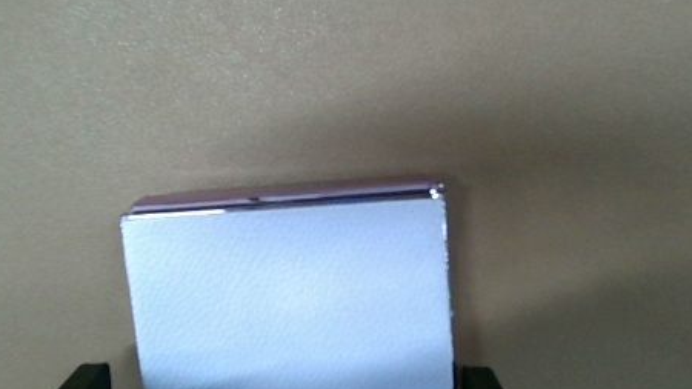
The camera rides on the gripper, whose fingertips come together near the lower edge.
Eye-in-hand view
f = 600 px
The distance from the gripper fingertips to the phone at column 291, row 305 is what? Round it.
0.04 m
